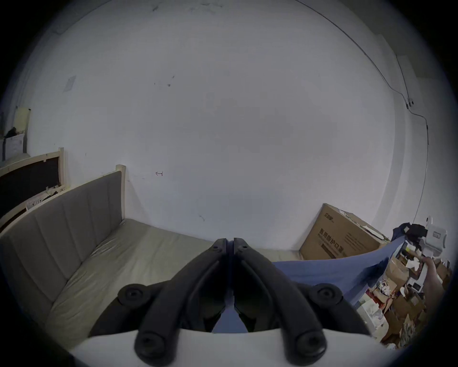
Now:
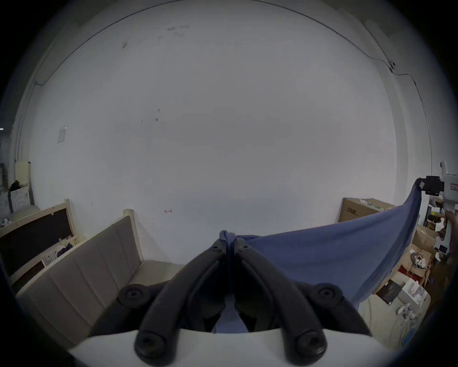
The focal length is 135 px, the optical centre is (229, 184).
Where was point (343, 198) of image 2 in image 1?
[324, 204]
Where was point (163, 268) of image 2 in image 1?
[143, 229]
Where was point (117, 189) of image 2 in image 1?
[115, 144]
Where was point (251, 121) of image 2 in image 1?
[256, 109]
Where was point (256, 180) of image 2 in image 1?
[247, 163]
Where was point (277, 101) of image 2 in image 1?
[286, 98]
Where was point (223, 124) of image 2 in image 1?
[230, 105]
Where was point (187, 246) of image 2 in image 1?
[170, 211]
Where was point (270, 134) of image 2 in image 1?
[271, 125]
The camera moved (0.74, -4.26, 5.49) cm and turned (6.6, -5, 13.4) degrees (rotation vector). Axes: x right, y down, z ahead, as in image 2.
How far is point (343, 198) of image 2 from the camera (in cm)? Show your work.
In image 1: (324, 204)
Lens distortion: too large to triangulate
Depth by eye ≈ 81.4 cm
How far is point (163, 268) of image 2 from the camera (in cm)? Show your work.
In image 1: (143, 229)
Lens distortion: too large to triangulate
Depth by eye ≈ 72.4 cm
